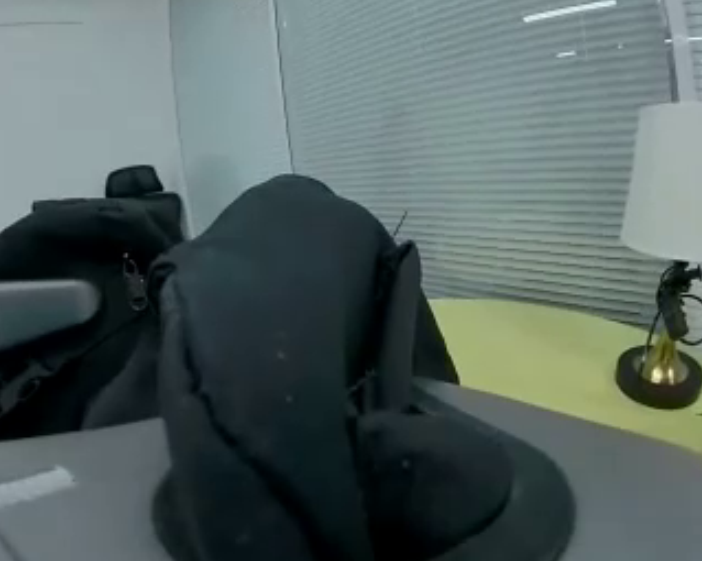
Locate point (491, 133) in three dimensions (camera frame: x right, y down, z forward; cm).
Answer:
(30.5, -30.9, 62.6)

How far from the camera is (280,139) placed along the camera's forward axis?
3.615 feet

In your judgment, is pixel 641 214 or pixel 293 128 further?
pixel 293 128

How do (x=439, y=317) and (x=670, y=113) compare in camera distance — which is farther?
(x=439, y=317)

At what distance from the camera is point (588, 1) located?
386 millimetres

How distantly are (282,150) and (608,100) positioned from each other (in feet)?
3.27

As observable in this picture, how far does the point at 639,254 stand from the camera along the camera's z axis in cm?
51.3

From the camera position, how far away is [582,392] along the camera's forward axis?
0.43 metres

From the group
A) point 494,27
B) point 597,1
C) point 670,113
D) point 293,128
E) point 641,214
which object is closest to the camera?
point 670,113

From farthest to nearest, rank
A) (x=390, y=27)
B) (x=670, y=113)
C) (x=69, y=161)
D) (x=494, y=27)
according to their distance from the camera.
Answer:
(x=69, y=161) > (x=390, y=27) > (x=494, y=27) > (x=670, y=113)

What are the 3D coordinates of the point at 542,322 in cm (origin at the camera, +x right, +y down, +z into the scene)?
(38.1, 9.8, 62.2)

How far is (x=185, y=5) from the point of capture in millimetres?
1335

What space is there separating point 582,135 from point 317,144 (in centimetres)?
75.0

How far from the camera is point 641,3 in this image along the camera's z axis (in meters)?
0.33

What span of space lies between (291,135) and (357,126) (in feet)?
1.00

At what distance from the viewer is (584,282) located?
609 millimetres

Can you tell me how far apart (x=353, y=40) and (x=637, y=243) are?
84.1 centimetres

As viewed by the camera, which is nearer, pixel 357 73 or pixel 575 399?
pixel 575 399

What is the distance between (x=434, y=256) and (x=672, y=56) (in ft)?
2.24

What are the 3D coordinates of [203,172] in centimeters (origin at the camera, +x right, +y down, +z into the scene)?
(-79.7, -54.6, 163.7)

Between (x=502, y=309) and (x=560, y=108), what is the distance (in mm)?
443

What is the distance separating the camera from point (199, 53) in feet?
4.44

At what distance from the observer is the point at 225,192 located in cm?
151.3
